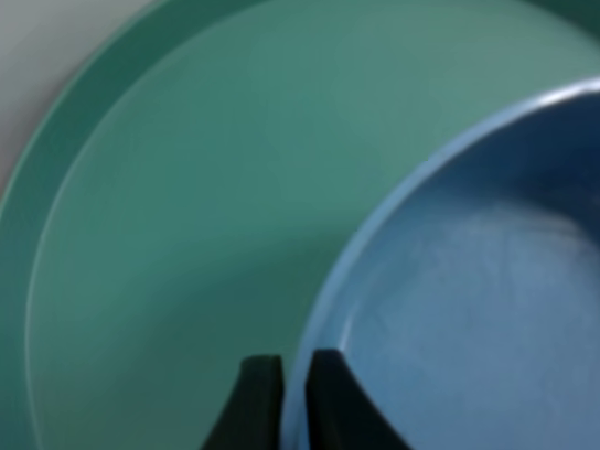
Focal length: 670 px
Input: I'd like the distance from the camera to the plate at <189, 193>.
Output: The depth is 21.2 cm.
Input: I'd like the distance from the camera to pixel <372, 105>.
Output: The depth is 21.6 cm.
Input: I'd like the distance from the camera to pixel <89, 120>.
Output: The depth is 21.9 cm.
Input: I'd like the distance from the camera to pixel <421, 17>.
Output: The depth is 22.5 cm.
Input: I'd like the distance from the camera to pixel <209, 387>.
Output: The depth is 19.3 cm.
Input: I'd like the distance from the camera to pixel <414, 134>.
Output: The depth is 21.2 cm.
